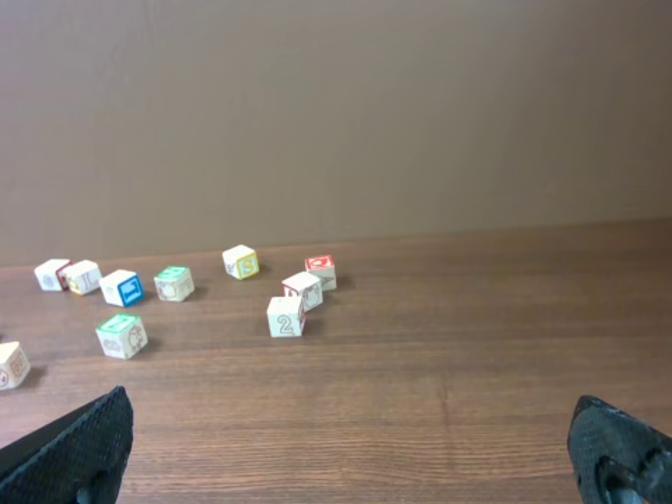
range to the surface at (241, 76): 55 centimeters
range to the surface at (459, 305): 46 centimeters
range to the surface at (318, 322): 46 centimeters
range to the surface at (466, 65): 54 centimeters
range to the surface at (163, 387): 40 centimeters
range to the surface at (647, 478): 7 centimeters
